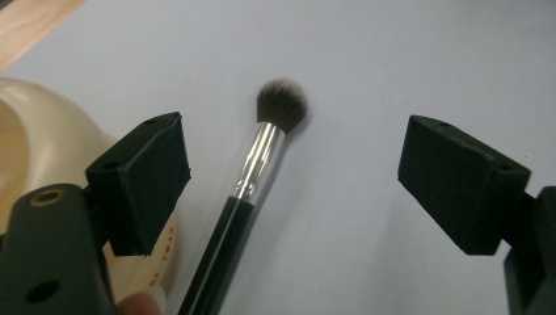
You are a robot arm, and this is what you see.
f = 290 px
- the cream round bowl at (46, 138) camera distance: 9.1 cm
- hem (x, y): not found
